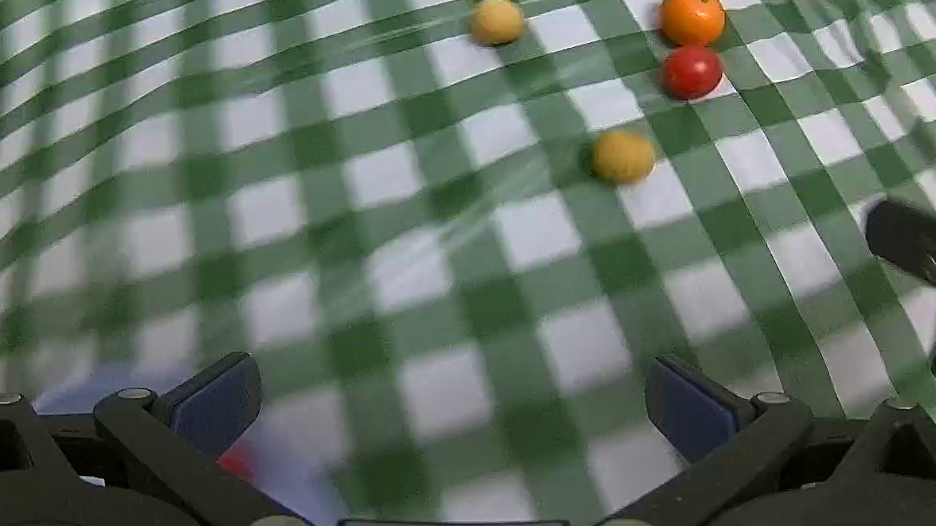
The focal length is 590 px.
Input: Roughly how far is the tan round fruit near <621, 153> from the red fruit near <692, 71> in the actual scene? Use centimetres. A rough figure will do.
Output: ~7 centimeters.
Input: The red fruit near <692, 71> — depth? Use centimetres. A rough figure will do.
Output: ~29 centimeters.
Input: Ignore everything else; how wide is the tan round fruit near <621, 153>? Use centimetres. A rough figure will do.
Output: ~3 centimeters.
